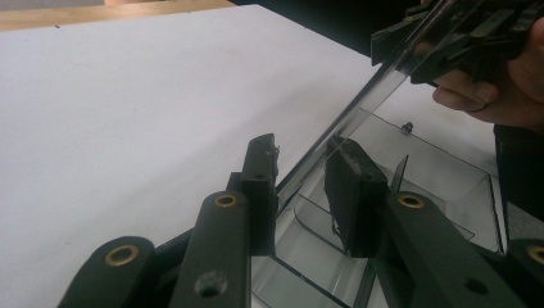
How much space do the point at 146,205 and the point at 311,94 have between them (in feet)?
0.814

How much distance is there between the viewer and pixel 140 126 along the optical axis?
23.2 centimetres

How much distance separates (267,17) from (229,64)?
248mm

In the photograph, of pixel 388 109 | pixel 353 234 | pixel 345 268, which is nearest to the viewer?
pixel 353 234

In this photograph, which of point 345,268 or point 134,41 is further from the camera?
point 134,41

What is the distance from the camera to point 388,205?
0.071 m

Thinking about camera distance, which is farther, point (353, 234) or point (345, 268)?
point (345, 268)

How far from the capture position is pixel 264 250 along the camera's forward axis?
0.080m

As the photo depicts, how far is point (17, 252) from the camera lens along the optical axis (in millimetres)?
140

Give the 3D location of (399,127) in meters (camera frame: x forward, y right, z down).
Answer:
(0.354, 0.163, -0.034)

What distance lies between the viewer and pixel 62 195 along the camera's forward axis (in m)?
0.169

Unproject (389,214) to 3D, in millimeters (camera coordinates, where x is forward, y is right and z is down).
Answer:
(70, 29, 15)

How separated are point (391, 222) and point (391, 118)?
1.093ft

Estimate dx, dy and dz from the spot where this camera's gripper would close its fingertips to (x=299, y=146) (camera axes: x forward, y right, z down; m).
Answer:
(0.155, 0.017, -0.014)

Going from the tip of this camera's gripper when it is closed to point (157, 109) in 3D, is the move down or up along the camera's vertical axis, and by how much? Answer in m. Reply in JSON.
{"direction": "up", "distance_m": 0.048}

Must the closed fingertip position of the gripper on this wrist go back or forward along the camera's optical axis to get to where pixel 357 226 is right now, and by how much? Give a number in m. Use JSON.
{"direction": "back", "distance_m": 0.034}

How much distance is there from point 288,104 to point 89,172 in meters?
0.209

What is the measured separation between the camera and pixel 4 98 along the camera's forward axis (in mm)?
216

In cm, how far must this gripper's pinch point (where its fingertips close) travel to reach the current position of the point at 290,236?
9.0

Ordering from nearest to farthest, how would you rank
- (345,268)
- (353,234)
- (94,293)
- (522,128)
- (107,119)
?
(94,293), (353,234), (345,268), (107,119), (522,128)

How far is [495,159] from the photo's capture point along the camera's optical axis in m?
0.352

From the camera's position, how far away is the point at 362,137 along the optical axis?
1.020 ft

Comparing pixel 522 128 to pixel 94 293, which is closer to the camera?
pixel 94 293

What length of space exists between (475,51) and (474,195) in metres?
0.152

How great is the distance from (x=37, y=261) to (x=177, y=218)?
0.070 m

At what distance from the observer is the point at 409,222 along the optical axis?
6.4 centimetres

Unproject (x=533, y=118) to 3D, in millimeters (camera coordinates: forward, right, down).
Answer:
(255, 241, -33)
